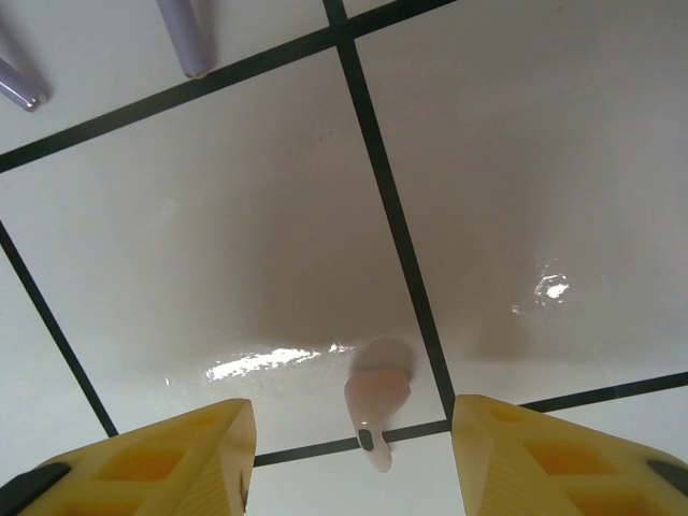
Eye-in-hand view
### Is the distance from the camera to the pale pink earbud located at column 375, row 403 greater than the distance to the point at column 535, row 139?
Yes.

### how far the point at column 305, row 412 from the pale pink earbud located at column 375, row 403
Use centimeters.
2 cm.

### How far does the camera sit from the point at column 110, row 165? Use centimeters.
10 cm.

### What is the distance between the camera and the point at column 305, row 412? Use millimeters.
117 mm.

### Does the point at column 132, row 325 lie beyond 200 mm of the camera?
No.

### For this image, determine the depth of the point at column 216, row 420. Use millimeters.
78 mm.

